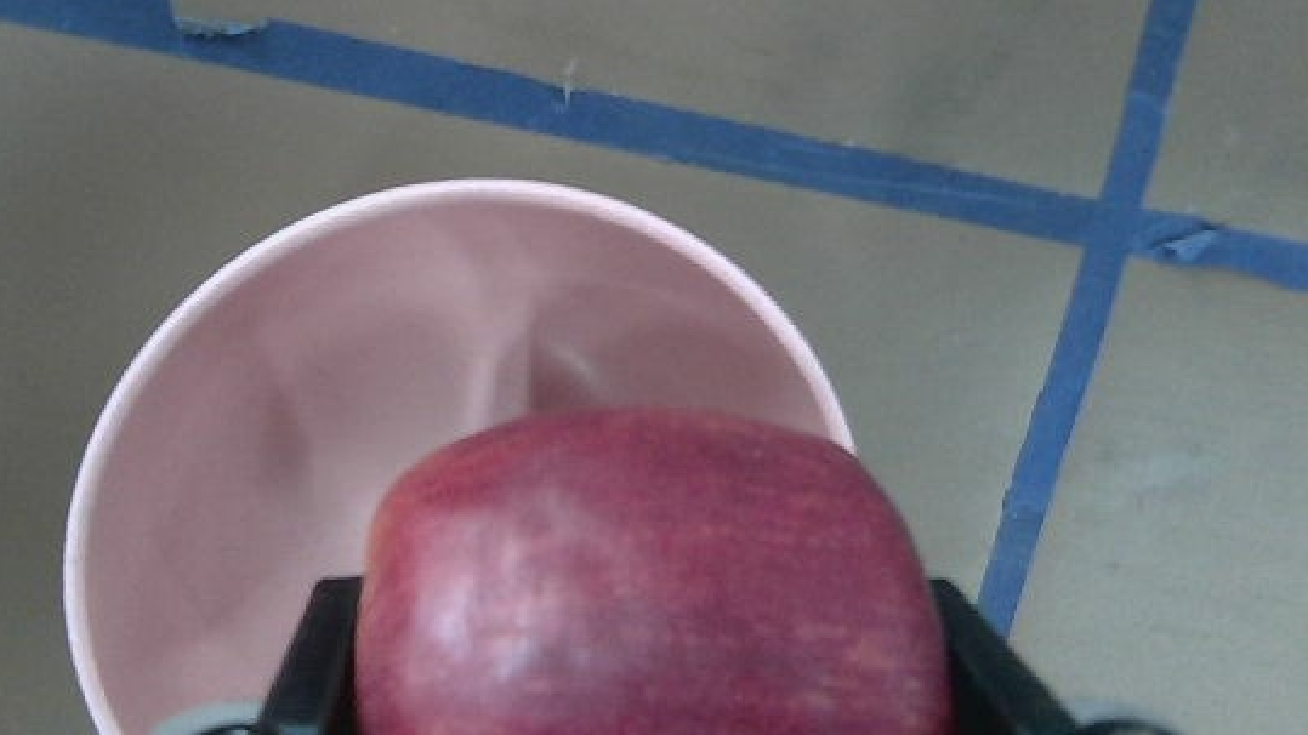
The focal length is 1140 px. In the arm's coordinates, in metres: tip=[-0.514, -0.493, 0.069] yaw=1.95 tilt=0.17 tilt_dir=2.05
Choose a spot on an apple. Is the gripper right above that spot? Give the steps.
Apple: pixel (654, 699)
Spot straight below the gripper: (633, 637)
Error right in the picture ≈ -0.006 m
Error up in the picture ≈ 0.011 m (measured parallel to the ground, though from here the point appears below the landing spot)
Picture right, in the arm's axes = (cos(yaw), sin(yaw)) = (cos(1.95), sin(1.95)) = (-0.370, 0.929)
Picture up, in the arm's axes = (-sin(yaw), cos(yaw)) = (-0.929, -0.370)
Move = error right * picture right + error up * picture up = -0.006 * (-0.370, 0.929) + 0.011 * (-0.929, -0.370) = (-0.008, -0.010) m
Target = tip + move = (-0.514, -0.493) + (-0.008, -0.010) = (-0.522, -0.503) m
Length of the move = sqrt((-0.008)^2 + (-0.010)^2) = 0.013 m
Lined up (within 0.02 m)? 0.013 < 0.02, so yes
